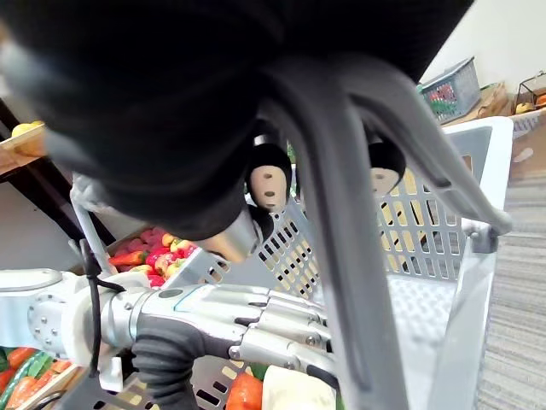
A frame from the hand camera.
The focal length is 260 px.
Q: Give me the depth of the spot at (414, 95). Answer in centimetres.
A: 6.3 centimetres.
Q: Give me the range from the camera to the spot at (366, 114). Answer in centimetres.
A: 6.3 centimetres.
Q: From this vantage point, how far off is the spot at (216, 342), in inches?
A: 6.5 inches.
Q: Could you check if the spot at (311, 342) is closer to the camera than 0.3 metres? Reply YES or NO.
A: YES.
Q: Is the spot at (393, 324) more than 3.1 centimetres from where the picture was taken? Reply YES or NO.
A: YES.
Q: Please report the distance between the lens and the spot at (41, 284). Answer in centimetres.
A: 20.9 centimetres.
